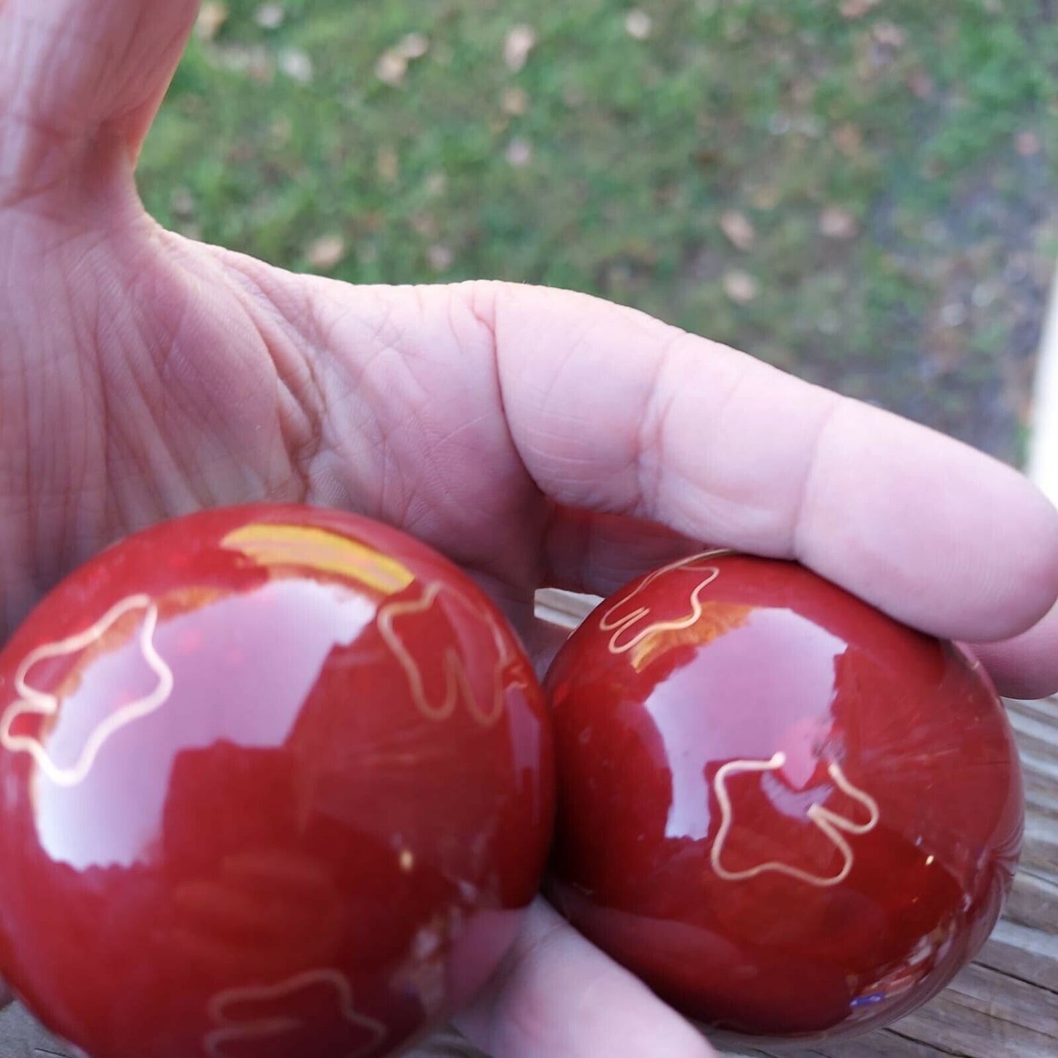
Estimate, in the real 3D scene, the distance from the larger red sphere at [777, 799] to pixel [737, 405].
1.9 inches

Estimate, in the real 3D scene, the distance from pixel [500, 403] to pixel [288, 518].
2.0 inches

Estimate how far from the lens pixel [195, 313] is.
8.3 inches

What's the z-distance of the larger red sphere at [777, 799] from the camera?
7.0 inches

